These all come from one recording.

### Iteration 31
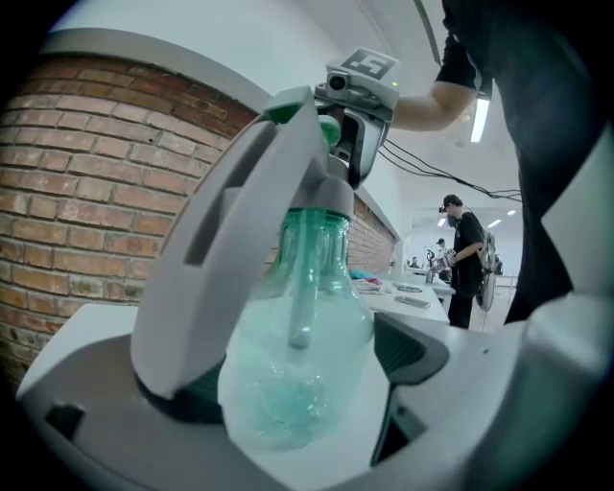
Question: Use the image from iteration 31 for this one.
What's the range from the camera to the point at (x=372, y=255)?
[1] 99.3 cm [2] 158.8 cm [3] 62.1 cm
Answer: [2]

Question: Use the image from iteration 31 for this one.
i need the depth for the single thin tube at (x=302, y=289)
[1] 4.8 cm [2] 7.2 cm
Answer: [2]


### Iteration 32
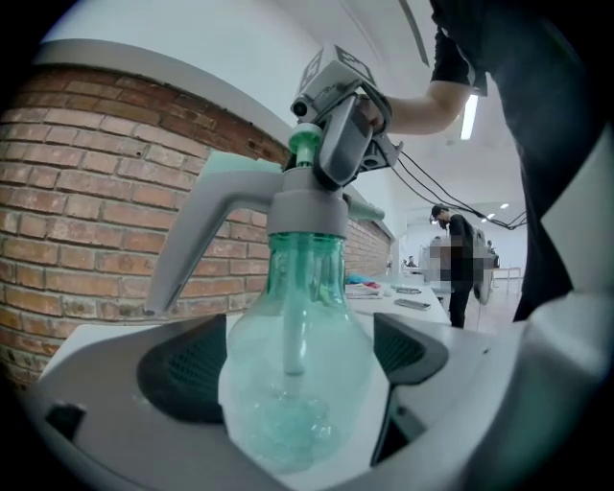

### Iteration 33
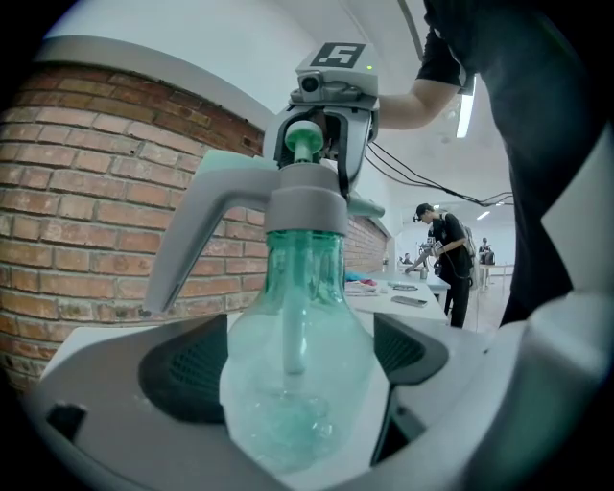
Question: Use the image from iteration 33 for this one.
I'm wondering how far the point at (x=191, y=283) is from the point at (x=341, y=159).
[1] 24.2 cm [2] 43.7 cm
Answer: [2]

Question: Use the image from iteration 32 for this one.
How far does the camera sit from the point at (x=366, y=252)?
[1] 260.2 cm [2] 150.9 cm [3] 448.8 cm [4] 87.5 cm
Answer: [2]


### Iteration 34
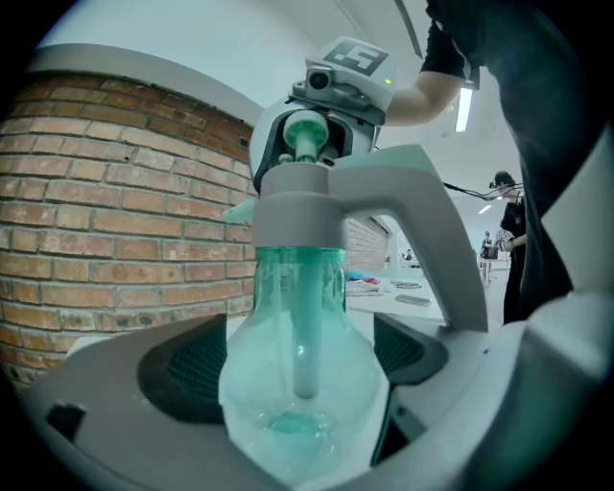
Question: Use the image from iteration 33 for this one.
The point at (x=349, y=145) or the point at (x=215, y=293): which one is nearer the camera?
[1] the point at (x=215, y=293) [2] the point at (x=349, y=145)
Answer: [2]

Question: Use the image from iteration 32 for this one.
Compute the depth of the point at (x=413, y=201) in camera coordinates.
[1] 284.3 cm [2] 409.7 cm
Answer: [1]

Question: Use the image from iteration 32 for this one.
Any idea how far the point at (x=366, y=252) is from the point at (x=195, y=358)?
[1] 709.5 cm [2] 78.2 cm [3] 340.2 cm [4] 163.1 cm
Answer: [4]

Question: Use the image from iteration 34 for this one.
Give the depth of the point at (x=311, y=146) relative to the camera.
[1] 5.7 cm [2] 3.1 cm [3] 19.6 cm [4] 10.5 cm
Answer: [4]

